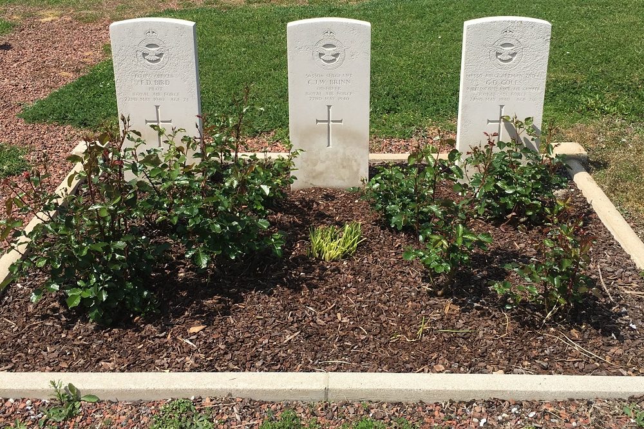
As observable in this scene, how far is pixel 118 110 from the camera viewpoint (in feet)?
19.6

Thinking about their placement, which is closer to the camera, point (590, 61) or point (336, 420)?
point (336, 420)

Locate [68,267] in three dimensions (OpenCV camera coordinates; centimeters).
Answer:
(-156, 32, 416)

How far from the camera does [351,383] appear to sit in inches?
145

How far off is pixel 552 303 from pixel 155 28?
389 centimetres

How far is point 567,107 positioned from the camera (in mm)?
8164

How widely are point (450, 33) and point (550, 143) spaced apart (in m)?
4.52

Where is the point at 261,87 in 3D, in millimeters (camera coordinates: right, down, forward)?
(-779, -1640, 8758)

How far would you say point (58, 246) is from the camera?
422 cm

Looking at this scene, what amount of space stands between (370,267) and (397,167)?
0.90 m

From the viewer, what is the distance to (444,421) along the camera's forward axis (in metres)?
3.55

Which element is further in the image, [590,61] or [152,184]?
[590,61]

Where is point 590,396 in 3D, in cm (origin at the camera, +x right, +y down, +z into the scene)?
(145, 99, 366)

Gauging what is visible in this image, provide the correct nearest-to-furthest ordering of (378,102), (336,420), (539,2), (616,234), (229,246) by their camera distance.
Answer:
(336,420), (229,246), (616,234), (378,102), (539,2)

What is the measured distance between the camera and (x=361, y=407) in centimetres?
364

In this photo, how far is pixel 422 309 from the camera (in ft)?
14.5

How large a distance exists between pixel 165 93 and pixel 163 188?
1788mm

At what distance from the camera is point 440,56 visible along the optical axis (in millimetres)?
9781

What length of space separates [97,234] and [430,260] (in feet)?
6.89

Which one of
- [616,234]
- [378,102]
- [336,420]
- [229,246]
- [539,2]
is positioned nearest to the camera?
[336,420]

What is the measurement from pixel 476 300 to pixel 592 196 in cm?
214

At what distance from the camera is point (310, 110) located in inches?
229

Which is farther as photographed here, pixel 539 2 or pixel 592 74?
pixel 539 2
